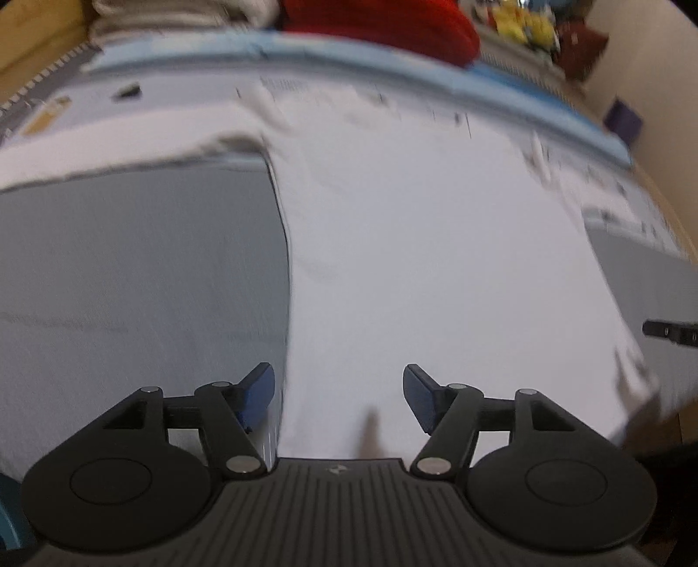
**Question:** Could you estimate how far point (206,179) is from the camera, in cm? Answer in JSON.
**Answer:** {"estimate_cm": 26.4}

**Question:** which of point (287,44) and point (115,179) does the camera see from farther away
Answer in JSON.
**Answer:** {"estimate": "point (287,44)"}

**Question:** Depth to point (392,175), please. In cm, please. Answer in JSON.
**Answer:** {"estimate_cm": 31.3}

**Question:** Measured from the camera, is point (234,179) farther than point (210,265)? Answer in JSON.
**Answer:** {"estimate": true}

